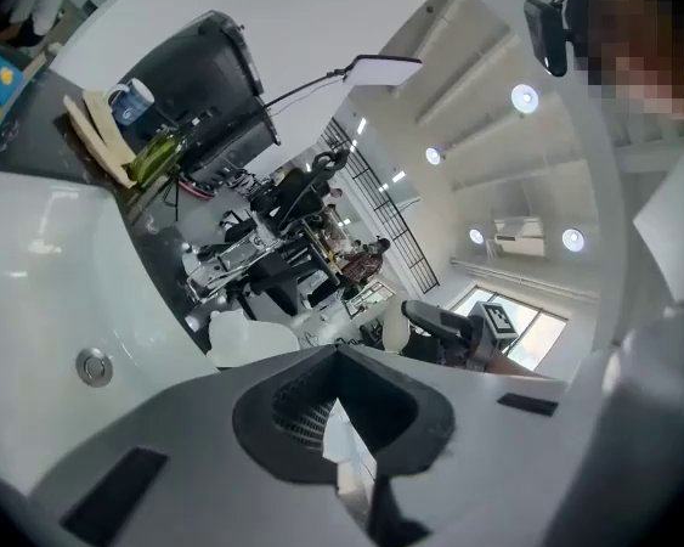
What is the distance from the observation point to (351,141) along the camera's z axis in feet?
16.401

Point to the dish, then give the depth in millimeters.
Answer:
(254,340), 263 millimeters

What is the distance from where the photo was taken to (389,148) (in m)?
4.899

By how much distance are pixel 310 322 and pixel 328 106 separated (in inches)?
142.62

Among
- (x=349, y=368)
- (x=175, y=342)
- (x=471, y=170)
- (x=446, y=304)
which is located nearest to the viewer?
(x=349, y=368)

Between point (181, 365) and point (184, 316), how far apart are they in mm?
69

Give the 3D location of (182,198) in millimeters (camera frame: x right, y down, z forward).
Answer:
(-1340, -606, 1149)

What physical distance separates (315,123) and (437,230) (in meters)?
5.222

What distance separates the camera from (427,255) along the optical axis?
20.512 feet

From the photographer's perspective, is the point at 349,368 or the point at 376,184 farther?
the point at 376,184

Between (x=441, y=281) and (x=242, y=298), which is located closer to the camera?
(x=242, y=298)

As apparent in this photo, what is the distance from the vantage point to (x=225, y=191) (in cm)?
229.2

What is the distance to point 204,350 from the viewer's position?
0.214 metres

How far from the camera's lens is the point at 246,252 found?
0.819ft

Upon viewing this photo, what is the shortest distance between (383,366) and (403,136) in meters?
6.541

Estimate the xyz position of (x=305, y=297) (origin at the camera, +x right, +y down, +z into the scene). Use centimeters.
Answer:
(-58.5, 38.8, 291.4)

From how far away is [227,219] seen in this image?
6.004 ft

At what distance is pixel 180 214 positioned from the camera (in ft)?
3.413
